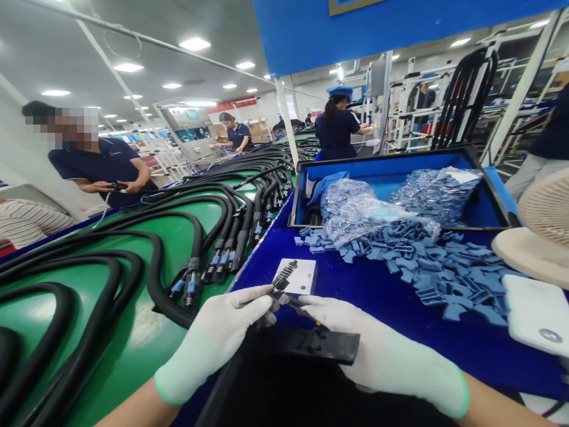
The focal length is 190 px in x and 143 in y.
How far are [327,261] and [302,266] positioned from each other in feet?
0.314

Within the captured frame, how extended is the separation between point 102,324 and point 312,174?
38.33 inches

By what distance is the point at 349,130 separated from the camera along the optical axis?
6.246 ft

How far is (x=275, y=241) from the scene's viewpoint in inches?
24.40

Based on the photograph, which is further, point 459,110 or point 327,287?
point 459,110

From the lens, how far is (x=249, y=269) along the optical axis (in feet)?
1.761

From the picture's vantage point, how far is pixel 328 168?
88.9cm

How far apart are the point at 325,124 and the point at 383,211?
5.330 ft

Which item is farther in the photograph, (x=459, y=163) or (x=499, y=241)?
(x=459, y=163)

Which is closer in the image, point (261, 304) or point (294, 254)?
point (261, 304)

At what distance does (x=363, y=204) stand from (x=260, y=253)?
38.7cm

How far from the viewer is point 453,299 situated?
33.5 cm

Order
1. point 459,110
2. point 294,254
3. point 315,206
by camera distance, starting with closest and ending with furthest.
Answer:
1. point 294,254
2. point 315,206
3. point 459,110

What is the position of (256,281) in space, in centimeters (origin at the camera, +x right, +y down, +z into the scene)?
(-7.1, 23.2, 48.5)

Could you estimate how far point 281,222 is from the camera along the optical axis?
747 millimetres

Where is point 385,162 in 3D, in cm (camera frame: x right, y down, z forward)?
(43.5, -28.8, 77.9)

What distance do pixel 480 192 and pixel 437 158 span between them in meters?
0.220

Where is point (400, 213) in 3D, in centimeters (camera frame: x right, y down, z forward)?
(34.9, -0.1, 54.6)

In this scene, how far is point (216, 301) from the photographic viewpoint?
0.258m

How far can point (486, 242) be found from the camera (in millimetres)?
456

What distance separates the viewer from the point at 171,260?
758 millimetres

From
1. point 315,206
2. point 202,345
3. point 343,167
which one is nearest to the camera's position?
point 202,345

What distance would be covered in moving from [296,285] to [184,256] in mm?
552
